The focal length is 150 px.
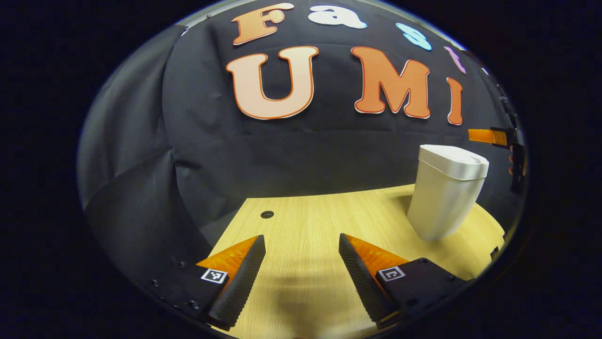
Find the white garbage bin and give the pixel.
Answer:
[445, 195]

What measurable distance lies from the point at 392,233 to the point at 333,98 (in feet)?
1.851

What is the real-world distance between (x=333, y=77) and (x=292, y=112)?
0.216m

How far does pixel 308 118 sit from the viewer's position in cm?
51.7

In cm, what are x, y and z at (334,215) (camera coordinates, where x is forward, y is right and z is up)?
(53.4, 12.6, -18.4)

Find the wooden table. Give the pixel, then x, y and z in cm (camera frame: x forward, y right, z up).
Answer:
(320, 221), at (51.2, 7.0, -20.1)

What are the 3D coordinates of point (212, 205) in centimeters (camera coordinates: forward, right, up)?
(60.8, -41.6, -17.6)

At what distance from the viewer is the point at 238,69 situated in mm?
419

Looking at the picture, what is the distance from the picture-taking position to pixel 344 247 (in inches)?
5.19

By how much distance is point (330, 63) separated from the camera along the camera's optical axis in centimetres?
40.1

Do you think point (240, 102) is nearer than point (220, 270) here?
No

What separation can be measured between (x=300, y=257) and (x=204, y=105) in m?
0.695

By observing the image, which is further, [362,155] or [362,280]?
[362,155]

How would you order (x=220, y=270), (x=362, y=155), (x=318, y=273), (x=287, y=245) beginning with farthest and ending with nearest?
1. (x=362, y=155)
2. (x=287, y=245)
3. (x=318, y=273)
4. (x=220, y=270)

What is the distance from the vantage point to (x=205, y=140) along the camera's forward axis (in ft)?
1.675

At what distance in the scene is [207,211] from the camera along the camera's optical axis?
1.945 feet

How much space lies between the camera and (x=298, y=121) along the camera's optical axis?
523 mm

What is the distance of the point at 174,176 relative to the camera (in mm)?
459

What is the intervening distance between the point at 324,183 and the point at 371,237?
32.9 cm
